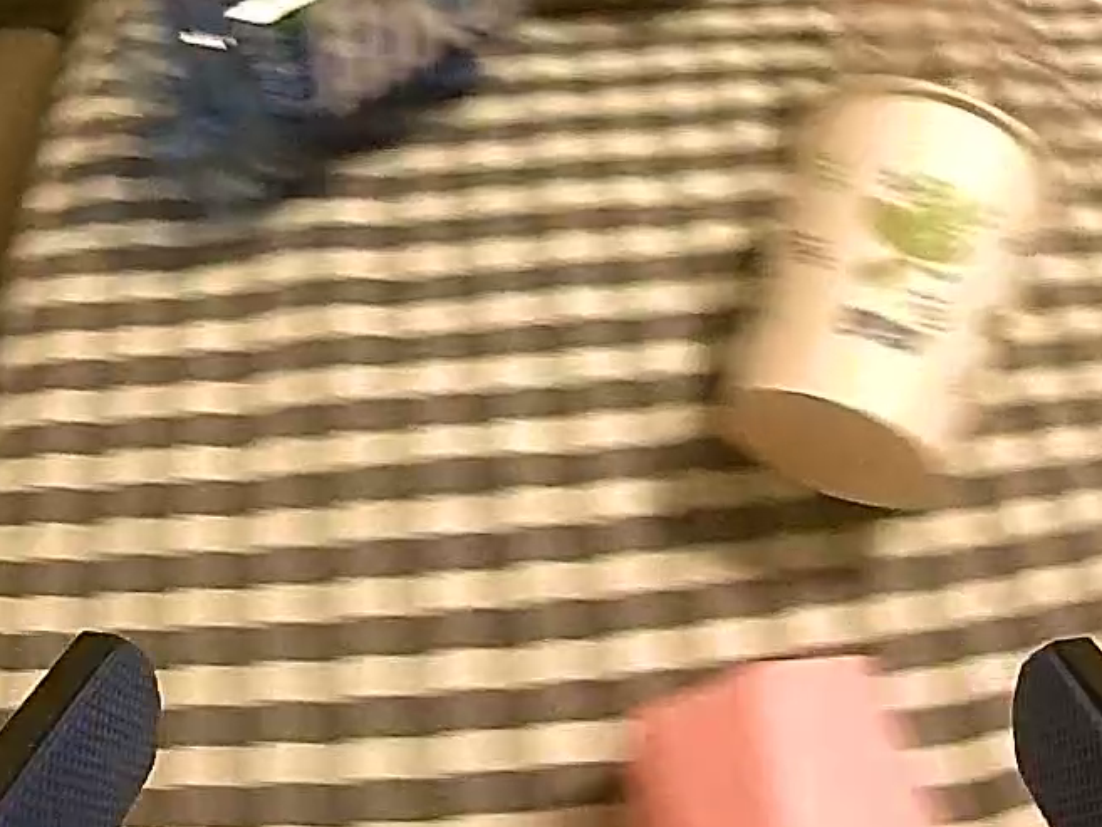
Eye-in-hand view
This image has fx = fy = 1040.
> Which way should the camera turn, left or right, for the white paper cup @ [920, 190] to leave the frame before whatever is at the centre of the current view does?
Left.
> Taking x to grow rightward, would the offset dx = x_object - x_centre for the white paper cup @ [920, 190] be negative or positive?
Positive.
